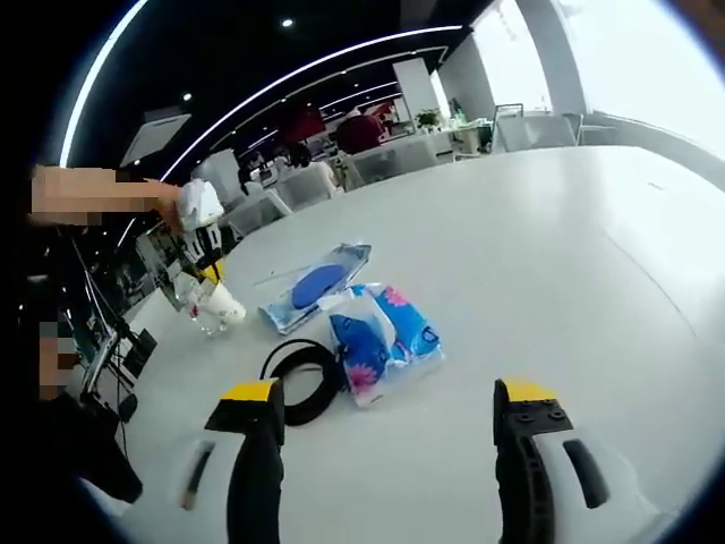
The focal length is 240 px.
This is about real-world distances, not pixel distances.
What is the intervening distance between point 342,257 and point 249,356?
0.267 meters

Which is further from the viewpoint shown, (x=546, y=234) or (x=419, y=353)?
(x=546, y=234)

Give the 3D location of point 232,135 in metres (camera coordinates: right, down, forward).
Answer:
(-2.662, -2.551, 3.157)

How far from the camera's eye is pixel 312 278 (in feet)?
1.492

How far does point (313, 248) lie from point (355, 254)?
7.52 inches

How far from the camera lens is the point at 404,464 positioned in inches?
6.36

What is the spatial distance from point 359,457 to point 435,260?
309 millimetres

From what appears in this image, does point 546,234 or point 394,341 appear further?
point 546,234

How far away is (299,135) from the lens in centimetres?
315.1

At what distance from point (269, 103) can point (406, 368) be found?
4.591m

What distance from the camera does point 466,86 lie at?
110.55 inches

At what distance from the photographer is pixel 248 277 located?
2.104 ft

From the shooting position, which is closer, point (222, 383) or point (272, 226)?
point (222, 383)

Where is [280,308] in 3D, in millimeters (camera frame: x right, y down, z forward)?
(-182, 58, 408)

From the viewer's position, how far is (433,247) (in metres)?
0.423

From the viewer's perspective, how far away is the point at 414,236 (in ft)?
1.577

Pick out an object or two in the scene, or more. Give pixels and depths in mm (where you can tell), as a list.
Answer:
- pouch (312,283): 438 mm
- cable (297,376)
- tissue pack (383,338): 231 mm

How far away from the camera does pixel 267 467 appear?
56 millimetres
